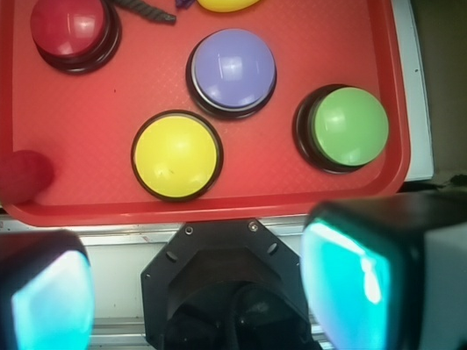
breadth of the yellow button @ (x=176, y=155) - 8.4 cm
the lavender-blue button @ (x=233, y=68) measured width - 7.9 cm
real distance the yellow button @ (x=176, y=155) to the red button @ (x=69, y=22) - 16.5 cm
